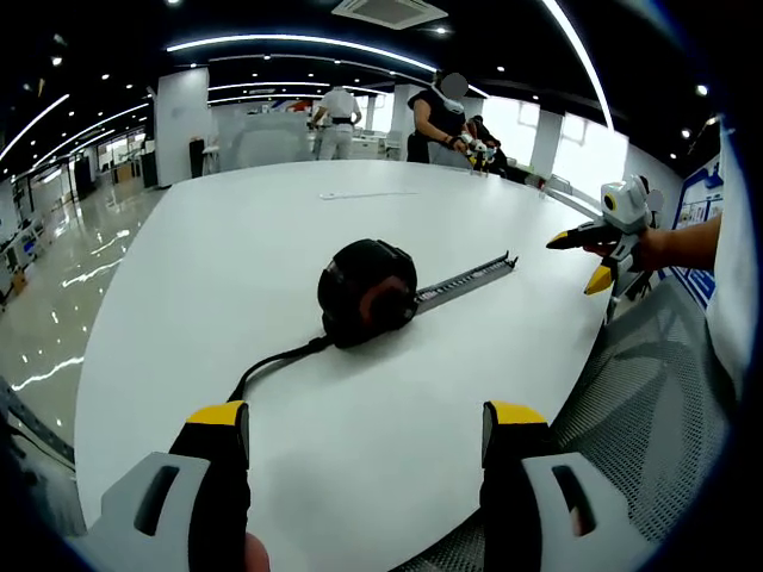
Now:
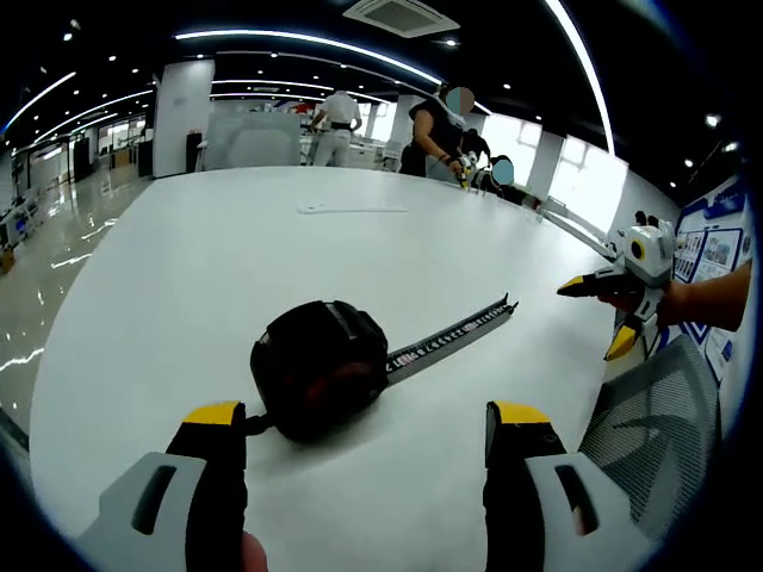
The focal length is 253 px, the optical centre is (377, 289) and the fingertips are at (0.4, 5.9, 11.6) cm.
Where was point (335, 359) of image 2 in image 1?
[384, 271]
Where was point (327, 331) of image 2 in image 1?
[376, 254]
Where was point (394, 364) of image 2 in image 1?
[420, 298]
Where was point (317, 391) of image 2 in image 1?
[369, 298]
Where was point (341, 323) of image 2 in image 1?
[385, 248]
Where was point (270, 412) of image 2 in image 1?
[329, 334]
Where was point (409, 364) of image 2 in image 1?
[432, 298]
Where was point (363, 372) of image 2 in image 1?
[401, 289]
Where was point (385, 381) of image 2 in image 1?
[415, 306]
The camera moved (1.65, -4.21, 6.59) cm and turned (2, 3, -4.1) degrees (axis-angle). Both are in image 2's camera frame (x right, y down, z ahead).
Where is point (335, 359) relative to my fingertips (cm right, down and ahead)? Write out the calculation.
Match in image 1: (384, 271)
Lens distortion: small
Corrected for the turn = (384, 271) rotated by (-2, -3, 4.1) degrees = (372, 280)
Shift in y = 280 - 359 = -79 px
Pixels from centre = 280 - 289 = -9 px
Depth = (focal length * move down - pixels from centre * move ahead) / shift = (253 * (-4.21) - (-9) * 6.59) / (-79) = (-1065.13 - (-59.31)) / (-79) = -1005.82 / (-79) = 12.7 cm
Right of the camera ≈ -2.2 cm
Down from the camera ≈ 3.7 cm
Offset = (right, down, depth) - fingertips = (-2.2, 3.7, 12.7) - (0.4, 5.9, 11.6) = (-2.6, -2.2, 1.1) cm
Between the fingers? no
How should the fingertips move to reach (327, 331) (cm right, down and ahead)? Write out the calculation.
Match in image 1: (376, 254)
Lens distortion: small
Corrected for the turn = (376, 254) rotated by (-2, -3, 4.1) degrees = (365, 262)
Shift in y = 262 - 331 = -69 px
Pixels from centre = 262 - 289 = -27 px
Depth = (focal length * move down - pixels from centre * move ahead) / shift = (253 * (-4.21) - (-27) * 6.59) / (-69) = (-1065.13 - (-177.93)) / (-69) = -887.2 / (-69) = 12.9 cm
Right of the camera = (x - centre x) * depth / focal length = (327 - 377) * 12.9 / 253 = -2.5 cm
Down from the camera = (y - centre y) * depth / focal length = (331 - 289) * 12.9 / 253 = 2.1 cm
Offset = (right, down, depth) - fingertips = (-2.5, 2.1, 12.9) - (0.4, 5.9, 11.6) = (-2.9, -3.8, 1.3) cm
Between the fingers? no
